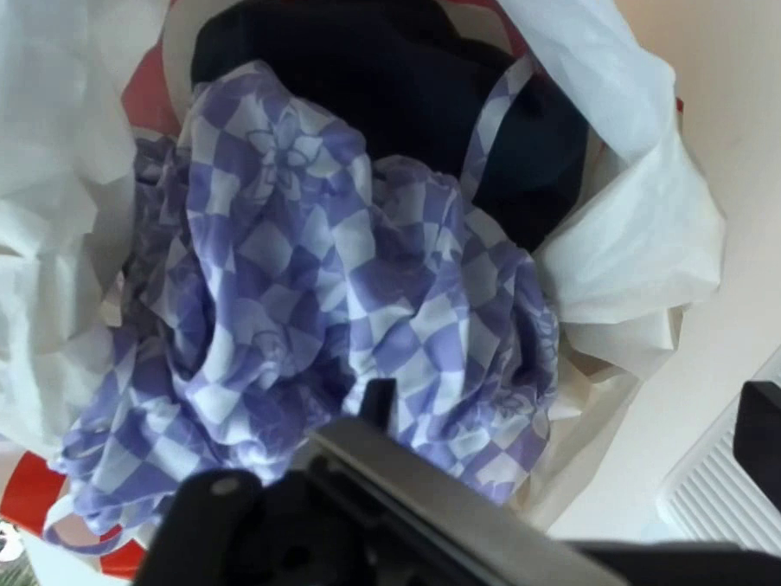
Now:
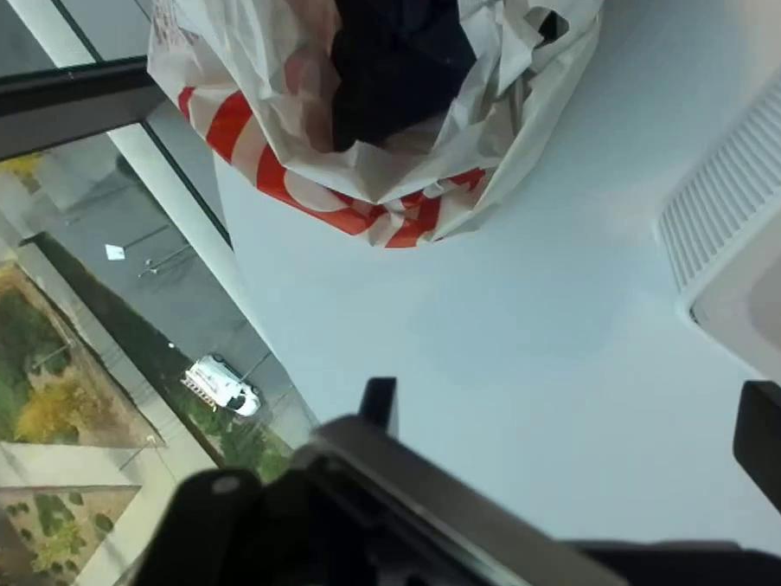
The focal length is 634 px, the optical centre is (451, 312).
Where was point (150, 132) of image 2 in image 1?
out of view
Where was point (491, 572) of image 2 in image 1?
on the gripper
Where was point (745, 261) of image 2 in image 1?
out of view
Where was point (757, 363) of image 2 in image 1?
out of view
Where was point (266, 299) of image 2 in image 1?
out of view
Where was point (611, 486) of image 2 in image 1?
out of view
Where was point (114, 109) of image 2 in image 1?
out of view
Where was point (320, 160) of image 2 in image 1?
hidden
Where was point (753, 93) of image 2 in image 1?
[753, 367]
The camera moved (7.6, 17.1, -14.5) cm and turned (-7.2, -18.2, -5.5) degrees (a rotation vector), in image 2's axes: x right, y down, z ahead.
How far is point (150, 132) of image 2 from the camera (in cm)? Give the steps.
In image 1: out of view, so can't triangulate
Depth ≈ 144.1 cm
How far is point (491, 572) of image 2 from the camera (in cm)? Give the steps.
In image 1: it moves with the camera, so can't triangulate
Depth ≈ 8.0 cm
